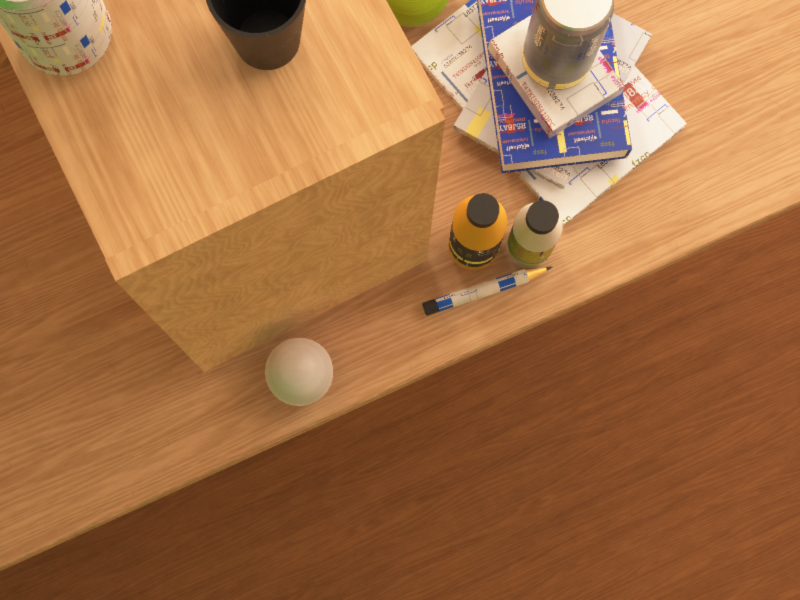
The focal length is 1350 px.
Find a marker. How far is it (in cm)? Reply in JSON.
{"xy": [481, 290], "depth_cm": 136.4}
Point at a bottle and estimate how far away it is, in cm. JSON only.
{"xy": [477, 231], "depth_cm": 126.3}
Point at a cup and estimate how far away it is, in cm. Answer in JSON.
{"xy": [260, 20], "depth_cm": 94.9}
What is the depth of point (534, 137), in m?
1.351
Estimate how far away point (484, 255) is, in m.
1.319
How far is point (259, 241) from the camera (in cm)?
100.1
